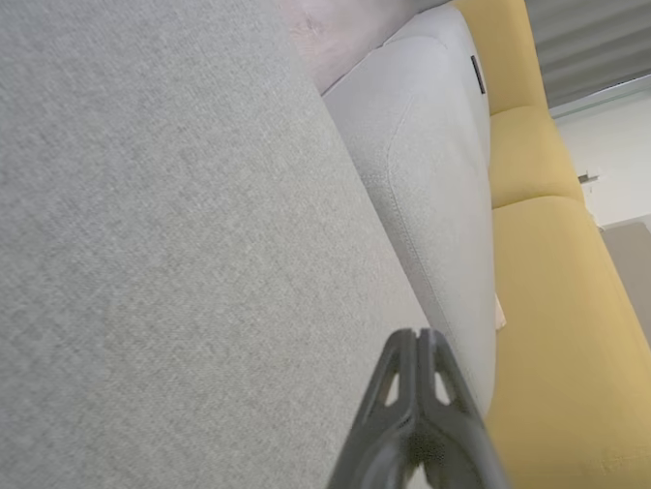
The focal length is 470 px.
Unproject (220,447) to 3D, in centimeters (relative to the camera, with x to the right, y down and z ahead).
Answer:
(-4.0, 7.7, 18.1)

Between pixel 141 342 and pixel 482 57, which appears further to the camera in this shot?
pixel 482 57

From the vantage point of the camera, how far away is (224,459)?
181 millimetres

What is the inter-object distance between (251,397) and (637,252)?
1.860m

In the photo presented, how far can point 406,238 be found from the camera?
0.651 metres

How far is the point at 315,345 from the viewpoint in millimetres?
255

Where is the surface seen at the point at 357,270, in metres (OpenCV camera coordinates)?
(0.023, 0.018, 0.335)

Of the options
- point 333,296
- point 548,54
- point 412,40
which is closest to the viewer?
point 333,296

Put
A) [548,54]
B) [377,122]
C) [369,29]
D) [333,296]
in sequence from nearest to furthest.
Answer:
[333,296] < [377,122] < [369,29] < [548,54]

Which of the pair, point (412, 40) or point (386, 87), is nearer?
point (386, 87)

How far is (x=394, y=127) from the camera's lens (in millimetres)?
743

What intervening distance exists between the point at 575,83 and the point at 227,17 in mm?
3758

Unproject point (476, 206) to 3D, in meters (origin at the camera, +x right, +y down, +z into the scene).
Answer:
(0.334, -0.086, 1.029)

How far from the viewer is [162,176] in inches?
7.86

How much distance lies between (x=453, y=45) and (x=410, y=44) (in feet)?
1.022

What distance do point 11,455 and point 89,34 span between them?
0.143 m

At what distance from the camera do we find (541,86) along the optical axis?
268.7 centimetres

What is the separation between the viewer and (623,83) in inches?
128.14

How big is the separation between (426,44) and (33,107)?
4.557ft

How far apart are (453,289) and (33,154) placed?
64.4cm

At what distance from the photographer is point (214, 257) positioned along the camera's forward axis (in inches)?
8.27

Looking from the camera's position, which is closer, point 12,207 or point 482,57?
point 12,207

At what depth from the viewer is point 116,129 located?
0.188 meters
